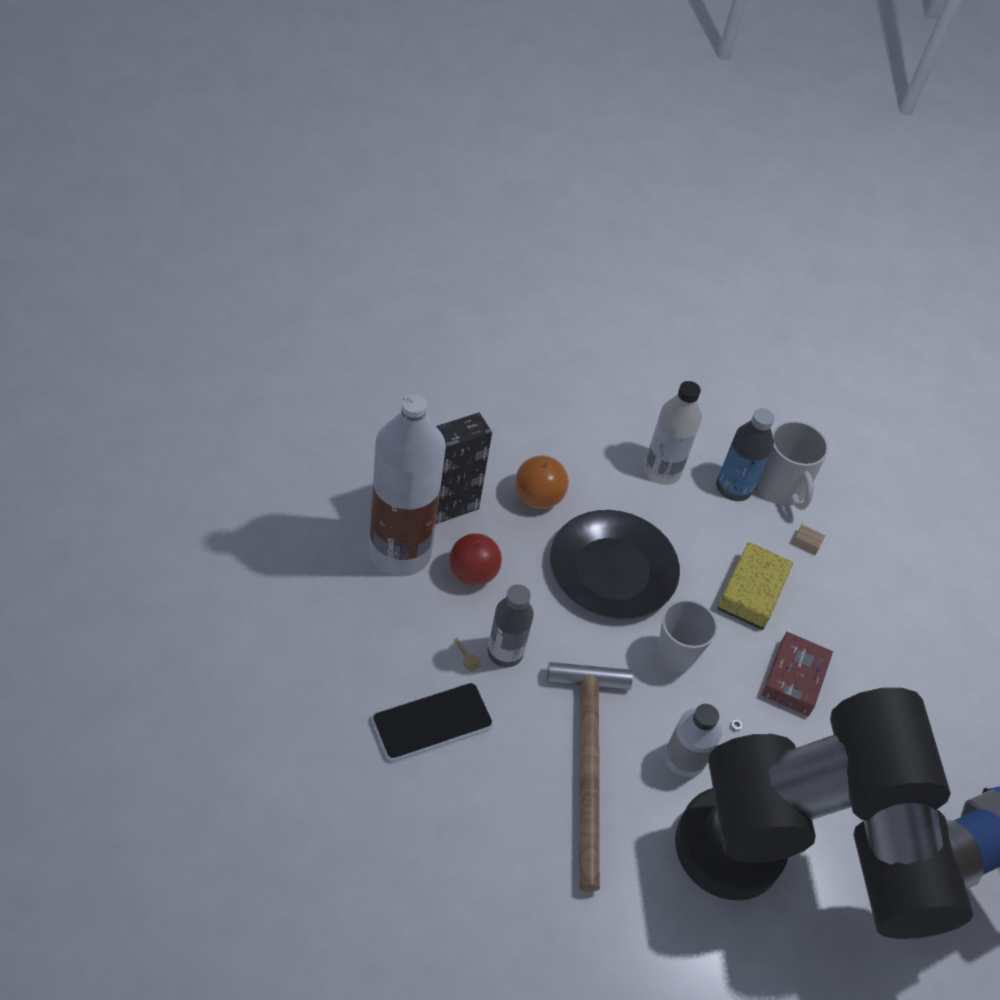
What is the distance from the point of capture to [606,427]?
2.00 m

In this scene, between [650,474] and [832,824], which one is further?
[650,474]

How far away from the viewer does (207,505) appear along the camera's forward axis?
71.94 inches

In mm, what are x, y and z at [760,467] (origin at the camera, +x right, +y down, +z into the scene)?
(377, -47, 1885)

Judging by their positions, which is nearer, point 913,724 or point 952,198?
point 913,724

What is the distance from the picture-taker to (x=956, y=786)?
1695 millimetres

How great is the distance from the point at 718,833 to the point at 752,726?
222mm

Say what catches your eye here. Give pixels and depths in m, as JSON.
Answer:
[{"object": "bottle", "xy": [406, 490], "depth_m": 1.639}, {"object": "cup", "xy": [688, 631], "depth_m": 1.761}]

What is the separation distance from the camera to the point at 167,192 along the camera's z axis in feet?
7.24

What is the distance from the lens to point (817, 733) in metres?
1.72

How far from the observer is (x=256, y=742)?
161.9cm

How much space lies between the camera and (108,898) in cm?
148.3

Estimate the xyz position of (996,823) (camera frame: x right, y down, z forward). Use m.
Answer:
(0.564, 0.367, 1.478)

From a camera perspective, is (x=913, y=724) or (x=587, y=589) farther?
(x=587, y=589)

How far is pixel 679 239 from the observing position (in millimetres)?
2287

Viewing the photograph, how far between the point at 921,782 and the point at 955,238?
4.407ft

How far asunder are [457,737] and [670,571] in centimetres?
40.1

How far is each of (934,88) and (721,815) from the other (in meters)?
1.81
